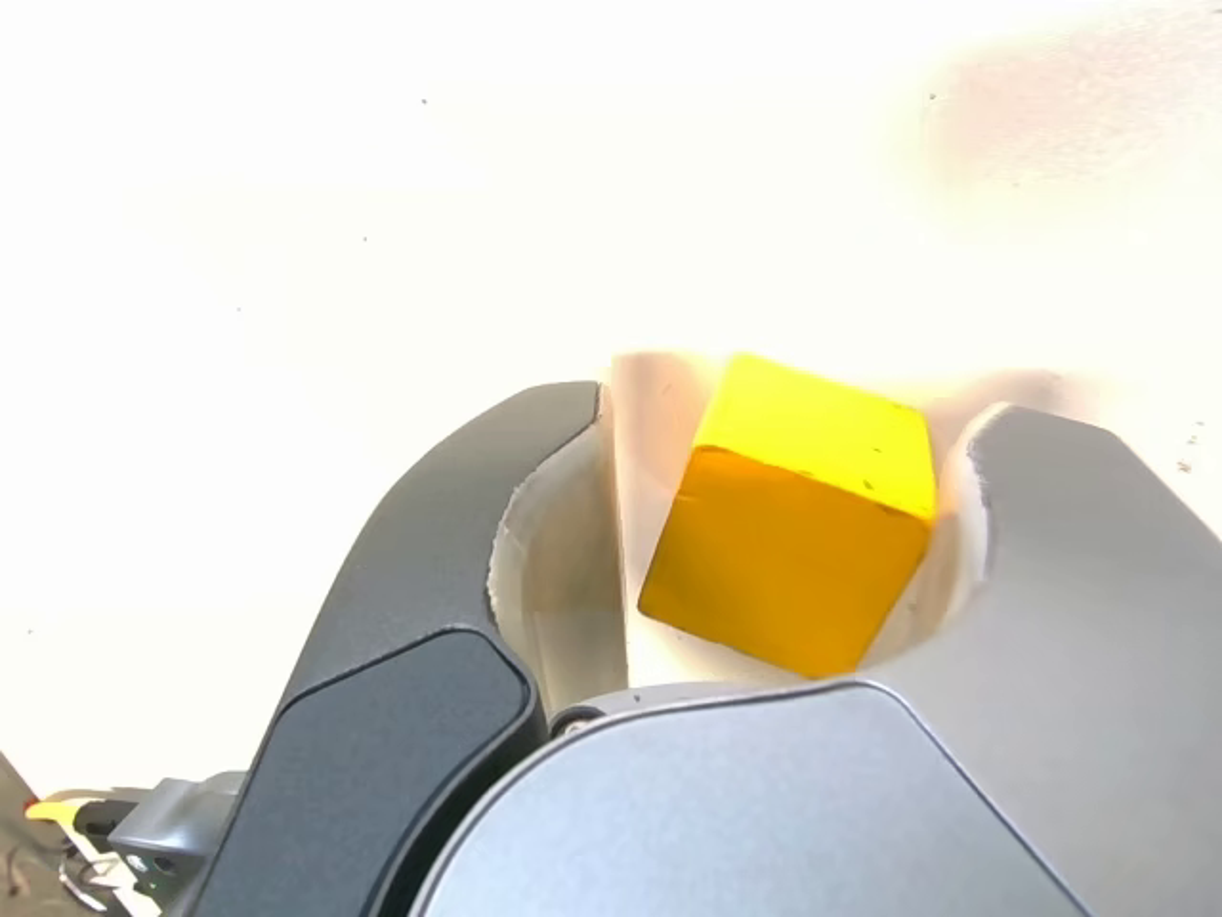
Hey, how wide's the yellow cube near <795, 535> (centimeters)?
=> 3.8 cm
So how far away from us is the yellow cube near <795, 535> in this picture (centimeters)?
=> 11.8 cm
